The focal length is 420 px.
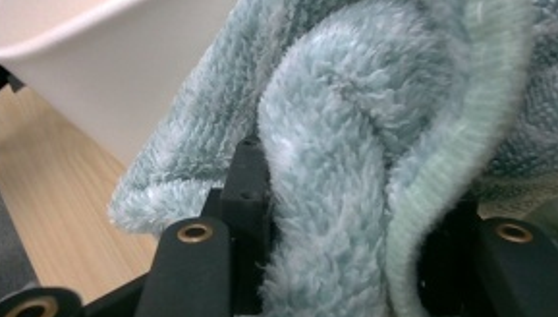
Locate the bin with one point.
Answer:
(122, 12)

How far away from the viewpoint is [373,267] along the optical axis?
74mm

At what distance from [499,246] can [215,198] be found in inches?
2.13

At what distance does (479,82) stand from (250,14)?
0.041 metres

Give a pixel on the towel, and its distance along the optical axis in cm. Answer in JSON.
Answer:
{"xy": [421, 97], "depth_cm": 7.3}

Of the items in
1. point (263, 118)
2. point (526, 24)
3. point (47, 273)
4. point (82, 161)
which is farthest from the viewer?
point (82, 161)

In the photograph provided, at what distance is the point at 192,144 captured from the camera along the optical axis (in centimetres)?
9.0

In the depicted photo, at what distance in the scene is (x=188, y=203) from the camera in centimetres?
9.4

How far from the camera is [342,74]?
74mm

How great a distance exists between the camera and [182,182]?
0.309 ft

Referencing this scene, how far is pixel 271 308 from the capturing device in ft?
0.264

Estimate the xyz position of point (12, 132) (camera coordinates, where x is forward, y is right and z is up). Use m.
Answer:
(0.385, -0.241, 0.024)

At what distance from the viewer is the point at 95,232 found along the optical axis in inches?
10.58

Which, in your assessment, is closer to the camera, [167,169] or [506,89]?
[506,89]

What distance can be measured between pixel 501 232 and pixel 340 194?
0.089 feet

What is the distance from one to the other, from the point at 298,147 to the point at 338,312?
0.030m

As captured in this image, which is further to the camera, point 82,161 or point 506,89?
point 82,161

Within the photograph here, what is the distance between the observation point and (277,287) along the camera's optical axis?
0.261ft

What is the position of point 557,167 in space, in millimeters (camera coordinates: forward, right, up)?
(79, 54, -2)
